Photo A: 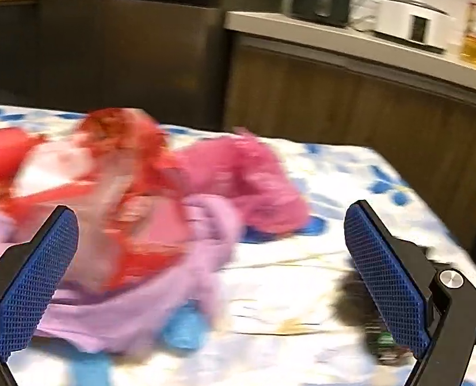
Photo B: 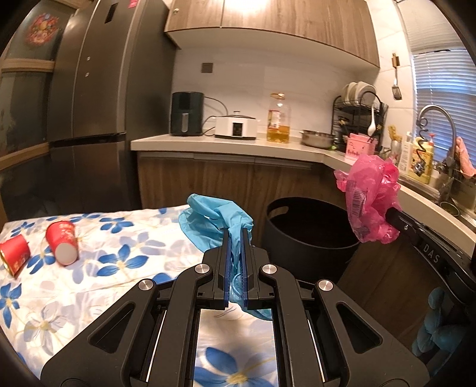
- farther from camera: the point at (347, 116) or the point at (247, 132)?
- the point at (347, 116)
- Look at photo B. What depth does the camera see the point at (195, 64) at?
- 114.4 centimeters
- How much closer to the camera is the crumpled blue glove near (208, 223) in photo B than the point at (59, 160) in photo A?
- 5.4 centimeters
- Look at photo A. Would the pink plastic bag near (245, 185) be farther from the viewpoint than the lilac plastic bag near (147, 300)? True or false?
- true
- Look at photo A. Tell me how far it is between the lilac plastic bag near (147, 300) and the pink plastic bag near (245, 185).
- 15.2 centimeters
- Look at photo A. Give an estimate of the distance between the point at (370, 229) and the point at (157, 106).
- 92.7 centimeters
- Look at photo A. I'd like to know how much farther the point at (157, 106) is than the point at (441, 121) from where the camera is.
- 15.0 centimeters
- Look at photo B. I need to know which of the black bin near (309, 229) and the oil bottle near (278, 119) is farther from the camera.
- the oil bottle
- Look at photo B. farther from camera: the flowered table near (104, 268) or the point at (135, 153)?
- the point at (135, 153)
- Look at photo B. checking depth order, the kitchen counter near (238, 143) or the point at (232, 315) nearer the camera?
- the point at (232, 315)
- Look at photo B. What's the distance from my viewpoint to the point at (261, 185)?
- 88.9 centimeters
